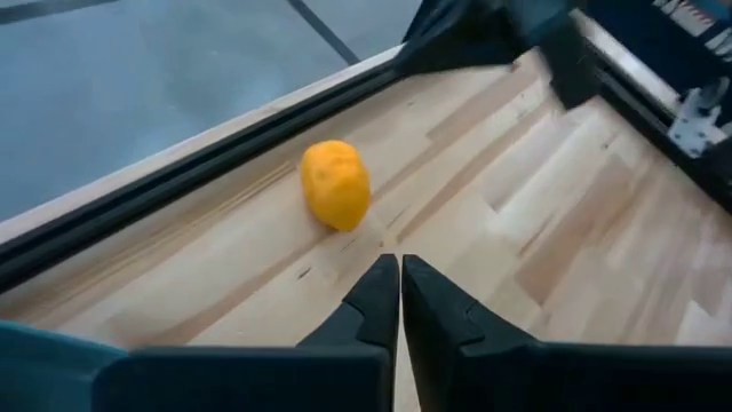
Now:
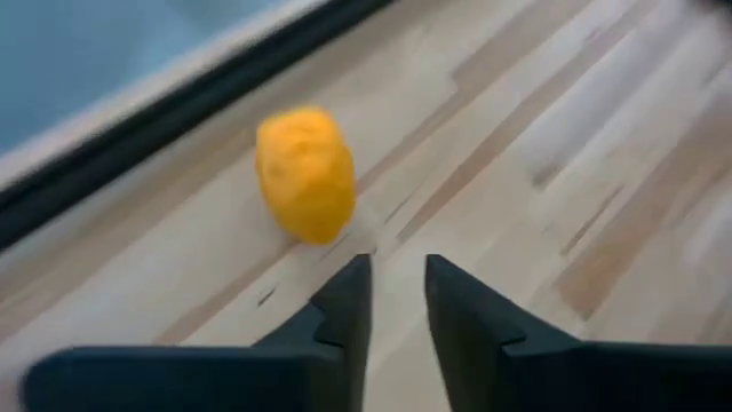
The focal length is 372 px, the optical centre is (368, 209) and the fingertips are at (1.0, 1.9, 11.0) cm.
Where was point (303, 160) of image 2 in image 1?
[340, 167]
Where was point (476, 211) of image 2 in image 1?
[452, 223]
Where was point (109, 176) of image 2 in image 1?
[199, 181]
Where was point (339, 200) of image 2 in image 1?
[363, 198]
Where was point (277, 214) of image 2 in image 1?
[315, 210]
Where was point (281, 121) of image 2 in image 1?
[323, 145]
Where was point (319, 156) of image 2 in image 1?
[350, 166]
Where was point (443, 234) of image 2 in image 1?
[430, 237]
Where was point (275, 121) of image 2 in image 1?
[318, 145]
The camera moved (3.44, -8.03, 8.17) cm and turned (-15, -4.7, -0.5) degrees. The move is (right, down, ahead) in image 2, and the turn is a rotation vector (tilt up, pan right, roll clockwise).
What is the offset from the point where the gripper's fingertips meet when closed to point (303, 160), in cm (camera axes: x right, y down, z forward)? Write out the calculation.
Same point in image 1: (340, 167)
Lens distortion: small
With the camera's turn undone = (340, 167) rotated by (15, 4.7, 0.5) degrees = (371, 63)
Disparity in y = 63 - 160 = -97 px
Pixels from centre = 63 - 209 = -146 px
Depth = (focal length * move down - pixels from centre * move ahead) / disparity = (372 * (-8.03) - (-146) * 8.17) / (-97) = (-2987.16 - (-1192.82)) / (-97) = -1794.34 / (-97) = 18.5 cm
Right of the camera = (x - centre x) * depth / focal length = (303 - 368) * 18.5 / 372 = -3.2 cm
Down from the camera = (y - centre y) * depth / focal length = (160 - 209) * 18.5 / 372 = -2.4 cm
From the fingertips = (right, down, depth) - fingertips = (-3.2, -2.4, 18.5) - (1.0, 1.9, 11.0) = (-4.2, -4.3, 7.5) cm
Between the fingers? no
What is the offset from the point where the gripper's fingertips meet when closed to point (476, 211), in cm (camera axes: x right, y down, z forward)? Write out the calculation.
Same point in image 1: (452, 223)
Lens distortion: small
With the camera's turn undone = (452, 223) rotated by (15, 4.7, 0.5) degrees = (488, 124)
Disparity in y = 124 - 211 = -87 px
Pixels from centre = 124 - 209 = -85 px
Depth = (focal length * move down - pixels from centre * move ahead) / disparity = (372 * (-8.03) - (-85) * 8.17) / (-87) = (-2987.16 - (-694.45)) / (-87) = -2292.71 / (-87) = 26.4 cm
Right of the camera = (x - centre x) * depth / focal length = (476 - 368) * 26.4 / 372 = 7.7 cm
Down from the camera = (y - centre y) * depth / focal length = (211 - 209) * 26.4 / 372 = 0.1 cm
From the fingertips = (right, down, depth) - fingertips = (7.7, 0.1, 26.4) - (1.0, 1.9, 11.0) = (6.7, -1.8, 15.4) cm
Between the fingers? no
